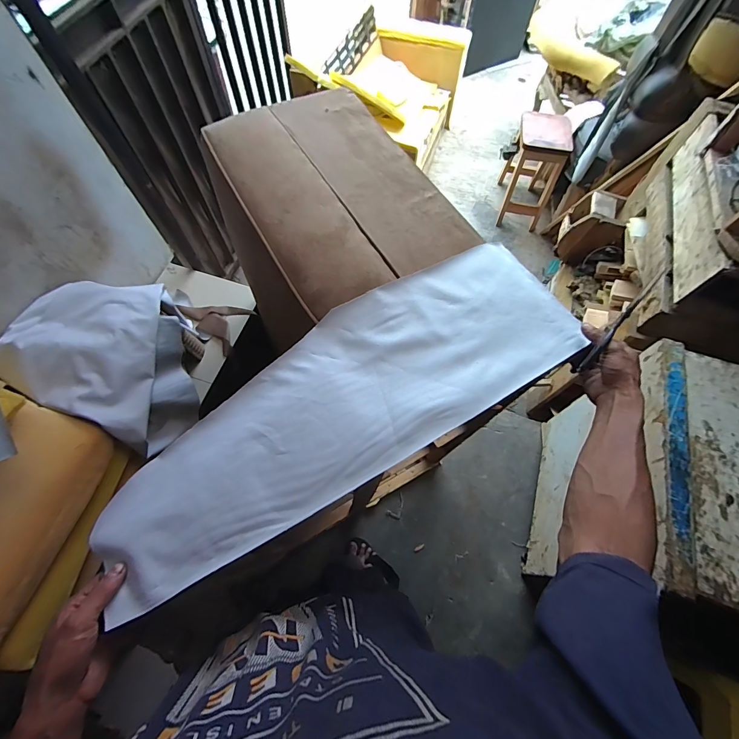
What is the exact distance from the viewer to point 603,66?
1813mm

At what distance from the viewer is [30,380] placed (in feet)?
2.658

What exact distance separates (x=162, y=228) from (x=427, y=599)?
5.169 feet

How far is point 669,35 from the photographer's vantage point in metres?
1.294

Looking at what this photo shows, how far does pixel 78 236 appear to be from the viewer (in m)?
0.954

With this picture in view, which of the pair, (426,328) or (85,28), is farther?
(85,28)

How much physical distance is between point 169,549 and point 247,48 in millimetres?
1888

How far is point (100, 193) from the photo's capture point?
980mm

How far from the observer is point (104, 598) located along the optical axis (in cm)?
38.4

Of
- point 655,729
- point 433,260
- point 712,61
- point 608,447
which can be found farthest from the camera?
point 712,61

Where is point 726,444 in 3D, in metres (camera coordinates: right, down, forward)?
(0.791, 0.167, 0.787)

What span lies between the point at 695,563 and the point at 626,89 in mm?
1766

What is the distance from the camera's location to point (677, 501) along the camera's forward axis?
2.382 feet

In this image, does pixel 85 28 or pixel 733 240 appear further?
pixel 85 28

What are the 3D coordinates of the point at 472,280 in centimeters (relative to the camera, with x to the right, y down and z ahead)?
(17.8, -15.4, 61.4)

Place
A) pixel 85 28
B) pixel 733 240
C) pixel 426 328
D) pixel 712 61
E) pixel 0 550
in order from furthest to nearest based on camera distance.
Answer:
pixel 712 61 → pixel 85 28 → pixel 733 240 → pixel 0 550 → pixel 426 328

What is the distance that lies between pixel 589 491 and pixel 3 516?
3.445 ft

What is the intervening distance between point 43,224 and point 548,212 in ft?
7.536

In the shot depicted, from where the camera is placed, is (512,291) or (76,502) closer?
(512,291)

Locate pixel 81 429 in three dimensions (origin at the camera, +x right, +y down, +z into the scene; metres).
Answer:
(-0.650, 0.136, 0.803)

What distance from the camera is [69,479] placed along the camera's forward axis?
2.575 ft

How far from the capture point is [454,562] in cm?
128.6

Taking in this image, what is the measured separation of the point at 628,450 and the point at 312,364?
42.7 centimetres
